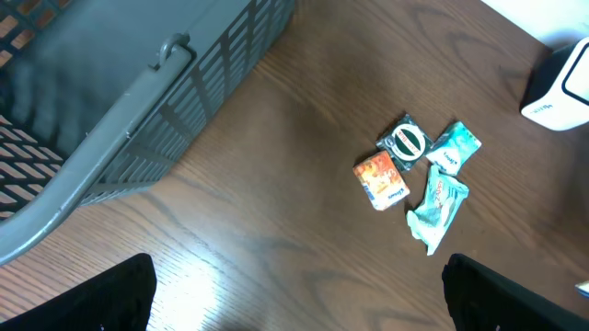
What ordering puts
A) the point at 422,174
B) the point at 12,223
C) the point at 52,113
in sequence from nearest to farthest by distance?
the point at 12,223
the point at 52,113
the point at 422,174

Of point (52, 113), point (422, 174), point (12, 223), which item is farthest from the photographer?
point (422, 174)

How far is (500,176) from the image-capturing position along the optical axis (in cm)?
49.5

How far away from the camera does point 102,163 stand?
0.480 feet

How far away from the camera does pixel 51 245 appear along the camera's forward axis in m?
0.384

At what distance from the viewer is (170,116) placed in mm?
234

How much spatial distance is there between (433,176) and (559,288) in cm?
28.8

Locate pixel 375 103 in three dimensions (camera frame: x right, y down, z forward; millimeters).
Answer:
(125, -100, 476)

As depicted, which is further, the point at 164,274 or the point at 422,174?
the point at 422,174

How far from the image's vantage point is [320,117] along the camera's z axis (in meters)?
0.460

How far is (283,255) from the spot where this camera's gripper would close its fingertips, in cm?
34.5

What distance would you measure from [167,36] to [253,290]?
37.2cm

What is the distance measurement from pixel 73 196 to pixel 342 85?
401 mm

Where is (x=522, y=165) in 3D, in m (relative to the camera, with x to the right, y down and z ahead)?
(0.384, 0.000, 0.503)

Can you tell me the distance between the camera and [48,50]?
14.98 inches

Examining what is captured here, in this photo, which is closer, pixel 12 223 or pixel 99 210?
pixel 12 223

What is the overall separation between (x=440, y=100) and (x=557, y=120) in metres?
0.198

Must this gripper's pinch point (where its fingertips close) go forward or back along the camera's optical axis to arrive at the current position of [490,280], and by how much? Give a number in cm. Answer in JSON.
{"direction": "back", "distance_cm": 2.2}

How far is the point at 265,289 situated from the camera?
41.8cm

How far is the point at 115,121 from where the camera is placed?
0.148 metres

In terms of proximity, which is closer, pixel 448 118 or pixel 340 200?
pixel 340 200

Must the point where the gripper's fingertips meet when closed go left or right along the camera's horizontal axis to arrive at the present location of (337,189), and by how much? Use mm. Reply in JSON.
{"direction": "right", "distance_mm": 62}

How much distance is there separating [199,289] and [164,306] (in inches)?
1.94

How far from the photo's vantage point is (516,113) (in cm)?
51.5

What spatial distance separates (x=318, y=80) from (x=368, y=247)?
267 mm

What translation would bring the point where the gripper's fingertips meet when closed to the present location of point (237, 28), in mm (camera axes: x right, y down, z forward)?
(-44, -139, 134)

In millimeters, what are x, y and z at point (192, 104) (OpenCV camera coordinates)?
(-93, -55, 268)
